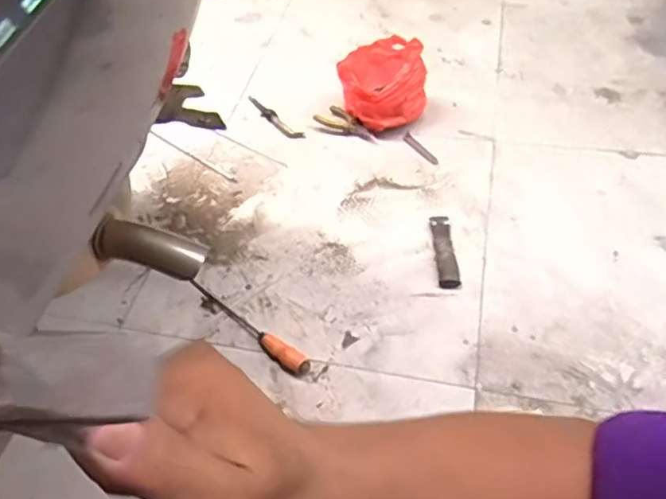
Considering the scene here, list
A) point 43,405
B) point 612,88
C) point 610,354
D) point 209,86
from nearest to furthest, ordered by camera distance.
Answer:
point 43,405 < point 610,354 < point 612,88 < point 209,86

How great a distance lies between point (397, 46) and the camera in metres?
1.326

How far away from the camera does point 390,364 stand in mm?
1009

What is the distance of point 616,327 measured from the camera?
1007 millimetres

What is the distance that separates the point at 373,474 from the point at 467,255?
856 mm

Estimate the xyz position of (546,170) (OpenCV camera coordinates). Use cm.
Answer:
(40.7, -15.2, 124.6)

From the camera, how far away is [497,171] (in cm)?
125.6

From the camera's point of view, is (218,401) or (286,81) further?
(286,81)

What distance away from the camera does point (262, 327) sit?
1.044m

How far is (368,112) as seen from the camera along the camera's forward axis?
1311 mm

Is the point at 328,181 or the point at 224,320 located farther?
the point at 328,181

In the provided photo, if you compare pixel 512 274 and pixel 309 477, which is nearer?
pixel 309 477

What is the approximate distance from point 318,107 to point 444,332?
618mm

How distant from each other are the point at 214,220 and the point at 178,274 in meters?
0.507

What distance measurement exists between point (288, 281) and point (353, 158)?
333 millimetres

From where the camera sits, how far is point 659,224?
1.143 meters

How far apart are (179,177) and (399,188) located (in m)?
0.454

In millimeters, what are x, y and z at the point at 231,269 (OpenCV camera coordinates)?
(-184, 36, 1140)

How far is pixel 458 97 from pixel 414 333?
63.2 cm

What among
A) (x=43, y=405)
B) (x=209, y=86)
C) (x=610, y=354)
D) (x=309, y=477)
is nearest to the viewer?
(x=43, y=405)

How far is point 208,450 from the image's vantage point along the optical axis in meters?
0.231

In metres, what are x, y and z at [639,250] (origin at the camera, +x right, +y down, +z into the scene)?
(0.508, 0.001, 1.095)

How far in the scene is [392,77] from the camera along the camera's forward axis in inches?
51.83
